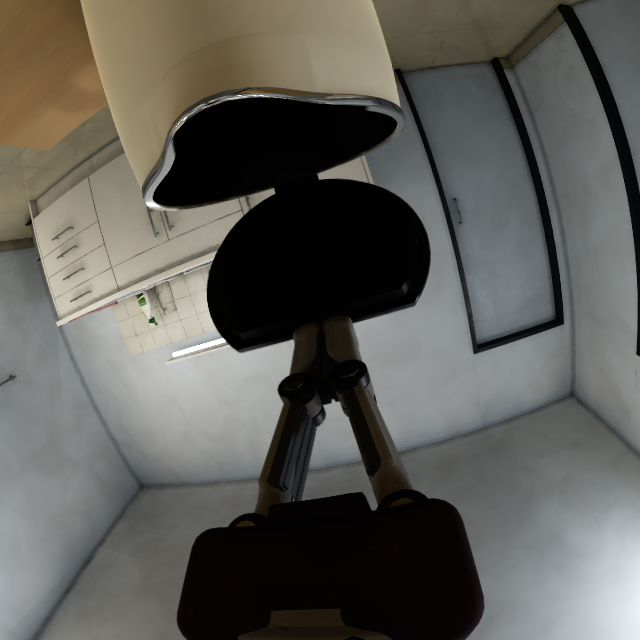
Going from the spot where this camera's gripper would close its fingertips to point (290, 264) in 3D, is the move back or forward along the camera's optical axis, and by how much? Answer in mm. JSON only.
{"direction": "forward", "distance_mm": 27}

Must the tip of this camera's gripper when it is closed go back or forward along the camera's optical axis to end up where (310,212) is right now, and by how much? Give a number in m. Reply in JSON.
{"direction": "forward", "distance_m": 0.041}

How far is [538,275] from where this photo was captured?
205.8cm

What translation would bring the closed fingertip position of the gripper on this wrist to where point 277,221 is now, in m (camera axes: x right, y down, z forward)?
(-0.026, -0.067, 0.045)

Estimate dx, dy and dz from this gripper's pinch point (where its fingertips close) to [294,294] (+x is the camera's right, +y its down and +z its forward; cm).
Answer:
(-1.4, -2.5, 1.8)

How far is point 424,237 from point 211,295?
111 millimetres

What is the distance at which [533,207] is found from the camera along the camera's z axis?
193.5cm

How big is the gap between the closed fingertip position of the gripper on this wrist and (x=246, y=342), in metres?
0.04

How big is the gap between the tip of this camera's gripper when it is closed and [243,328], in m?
0.04

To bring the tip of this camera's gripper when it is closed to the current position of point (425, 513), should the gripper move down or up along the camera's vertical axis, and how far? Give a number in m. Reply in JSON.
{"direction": "down", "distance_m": 0.019}

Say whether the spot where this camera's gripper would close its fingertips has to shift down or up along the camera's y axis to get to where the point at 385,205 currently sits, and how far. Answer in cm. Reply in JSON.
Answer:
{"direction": "up", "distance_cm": 7.1}

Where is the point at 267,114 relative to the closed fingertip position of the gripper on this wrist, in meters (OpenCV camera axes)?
(-0.036, -0.146, 0.056)

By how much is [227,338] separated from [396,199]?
0.11m

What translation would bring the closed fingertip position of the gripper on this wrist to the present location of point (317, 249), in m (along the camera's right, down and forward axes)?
(-0.004, -0.047, 0.027)

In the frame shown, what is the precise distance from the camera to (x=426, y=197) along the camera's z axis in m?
1.94

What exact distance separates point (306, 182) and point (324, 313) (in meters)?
0.09

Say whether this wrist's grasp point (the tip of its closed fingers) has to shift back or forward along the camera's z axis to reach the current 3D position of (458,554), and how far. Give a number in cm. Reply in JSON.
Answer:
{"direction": "back", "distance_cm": 8.9}

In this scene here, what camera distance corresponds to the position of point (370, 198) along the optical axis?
0.16 m

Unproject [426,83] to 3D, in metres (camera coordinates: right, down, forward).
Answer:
(0.722, -1.603, 1.782)

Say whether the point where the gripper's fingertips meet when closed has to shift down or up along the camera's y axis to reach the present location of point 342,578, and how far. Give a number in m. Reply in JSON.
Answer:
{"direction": "down", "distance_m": 0.027}
